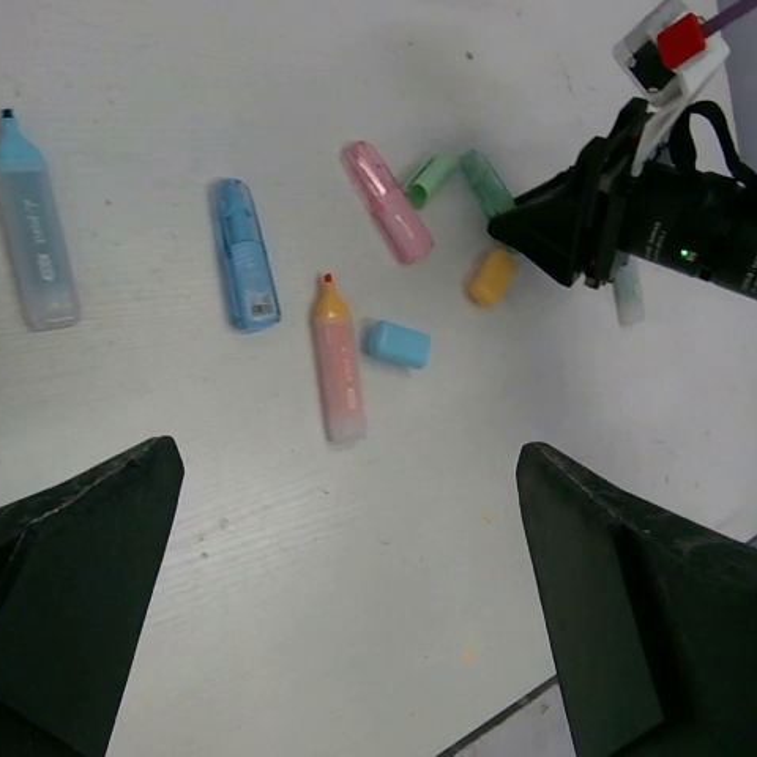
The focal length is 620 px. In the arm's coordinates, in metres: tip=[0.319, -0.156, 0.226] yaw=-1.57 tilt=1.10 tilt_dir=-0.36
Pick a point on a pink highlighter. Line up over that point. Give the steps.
Pink highlighter: at (384, 199)
Spot straight below the gripper: (134, 450)
Error right in the image ≈ 0.143 m
Error up in the image ≈ 0.160 m
Image right, in the arm's axes = (cos(yaw), sin(yaw)) = (cos(-1.57), sin(-1.57)) = (0.001, -1.000)
Image up, in the arm's axes = (-sin(yaw), cos(yaw)) = (1.000, 0.001)
Move = error right · image right + error up · image up = 0.143 · (0.001, -1.000) + 0.160 · (1.000, 0.001) = (0.160, -0.143) m
New position = tip + move = (0.319, -0.156) + (0.160, -0.143) = (0.479, -0.299) m
Length of the move = √(0.160² + (-0.143)²) = 0.215 m
Lined up already (within 0.02 m)? 0.215 ≥ 0.02, so no
